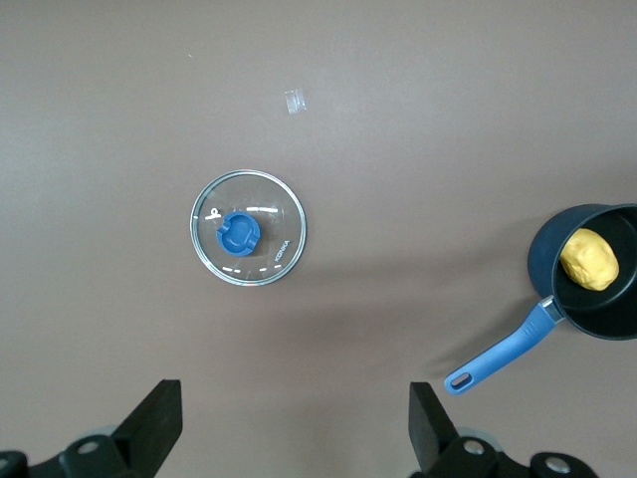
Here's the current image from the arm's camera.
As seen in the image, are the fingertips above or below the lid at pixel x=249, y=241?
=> below
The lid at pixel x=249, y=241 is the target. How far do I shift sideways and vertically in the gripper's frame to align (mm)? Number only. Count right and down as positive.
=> [-88, -33]
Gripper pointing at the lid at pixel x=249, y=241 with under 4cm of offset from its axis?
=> no
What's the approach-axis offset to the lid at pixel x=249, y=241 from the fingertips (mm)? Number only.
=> 359
